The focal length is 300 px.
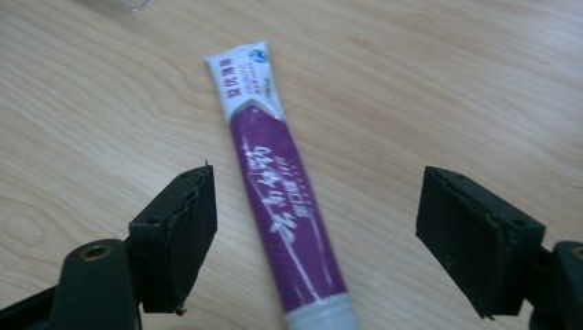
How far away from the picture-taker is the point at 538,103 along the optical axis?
21.1 cm

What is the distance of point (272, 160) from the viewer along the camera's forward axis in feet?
0.51

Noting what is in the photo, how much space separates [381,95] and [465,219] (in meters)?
0.15

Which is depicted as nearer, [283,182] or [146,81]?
[283,182]

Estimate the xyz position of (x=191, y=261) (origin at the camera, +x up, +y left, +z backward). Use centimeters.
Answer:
(-2.5, 2.5, -7.7)

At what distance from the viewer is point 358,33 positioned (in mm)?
238

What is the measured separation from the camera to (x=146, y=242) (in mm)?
63

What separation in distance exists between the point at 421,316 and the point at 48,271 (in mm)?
182

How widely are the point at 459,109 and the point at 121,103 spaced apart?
22.8cm

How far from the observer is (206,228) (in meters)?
0.09

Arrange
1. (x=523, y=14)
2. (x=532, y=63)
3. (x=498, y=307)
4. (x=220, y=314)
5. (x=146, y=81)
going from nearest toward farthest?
(x=498, y=307)
(x=220, y=314)
(x=146, y=81)
(x=532, y=63)
(x=523, y=14)

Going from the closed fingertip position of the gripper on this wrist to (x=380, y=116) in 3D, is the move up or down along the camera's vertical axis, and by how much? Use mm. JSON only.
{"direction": "up", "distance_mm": 39}

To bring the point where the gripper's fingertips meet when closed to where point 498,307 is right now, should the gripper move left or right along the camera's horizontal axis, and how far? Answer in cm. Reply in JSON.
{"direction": "right", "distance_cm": 3.8}

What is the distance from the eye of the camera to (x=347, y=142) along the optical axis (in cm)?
18.9

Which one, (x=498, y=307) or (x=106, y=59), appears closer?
(x=498, y=307)

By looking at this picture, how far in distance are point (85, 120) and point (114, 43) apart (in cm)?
7.5

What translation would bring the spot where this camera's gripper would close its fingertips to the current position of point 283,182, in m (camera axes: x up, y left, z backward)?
(-0.002, 0.012, -0.036)

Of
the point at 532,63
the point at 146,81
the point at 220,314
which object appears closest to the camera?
the point at 220,314

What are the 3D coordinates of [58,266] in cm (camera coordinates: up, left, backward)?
(-5.0, 11.4, -14.6)

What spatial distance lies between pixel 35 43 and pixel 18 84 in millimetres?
42

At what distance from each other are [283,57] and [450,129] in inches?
5.01

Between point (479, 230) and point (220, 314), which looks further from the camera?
point (220, 314)

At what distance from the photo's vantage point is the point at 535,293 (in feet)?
0.21

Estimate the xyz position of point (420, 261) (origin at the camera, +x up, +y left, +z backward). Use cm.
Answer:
(-5.1, -6.8, -15.6)

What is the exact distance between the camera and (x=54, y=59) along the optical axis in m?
0.21

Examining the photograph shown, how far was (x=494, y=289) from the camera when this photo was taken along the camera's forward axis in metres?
0.07

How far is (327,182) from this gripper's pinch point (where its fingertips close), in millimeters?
64
